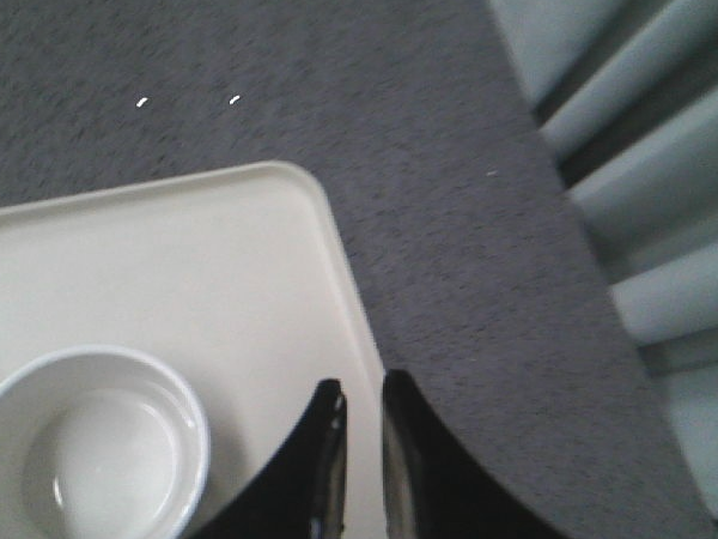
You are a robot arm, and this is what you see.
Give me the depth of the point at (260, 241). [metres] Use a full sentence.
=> In camera coordinates, the point at (260, 241) has a depth of 0.380 m.
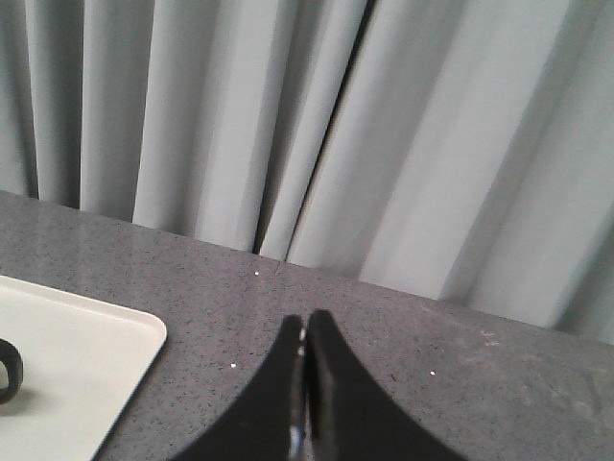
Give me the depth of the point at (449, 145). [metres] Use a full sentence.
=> In camera coordinates, the point at (449, 145) has a depth of 0.631 m.
